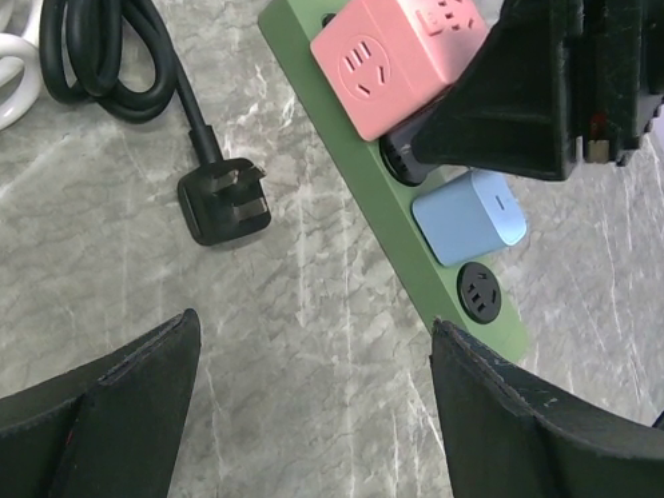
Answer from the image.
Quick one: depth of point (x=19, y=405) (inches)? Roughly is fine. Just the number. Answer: 3
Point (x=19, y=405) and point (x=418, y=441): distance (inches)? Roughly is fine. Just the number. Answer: 9
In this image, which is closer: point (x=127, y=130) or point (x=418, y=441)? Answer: point (x=127, y=130)
